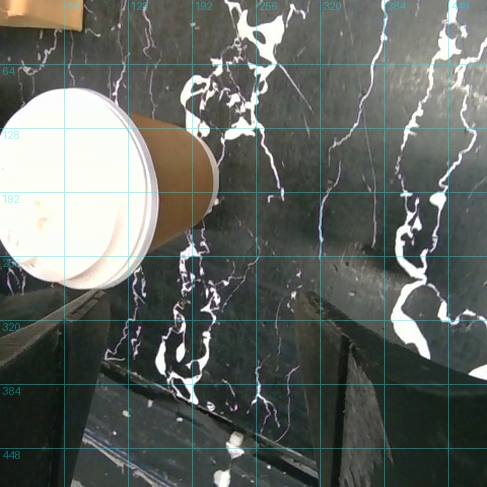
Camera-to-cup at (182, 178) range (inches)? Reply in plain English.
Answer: Looks like 8.6 inches.
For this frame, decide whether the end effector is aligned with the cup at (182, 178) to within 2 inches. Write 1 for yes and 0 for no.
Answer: 1
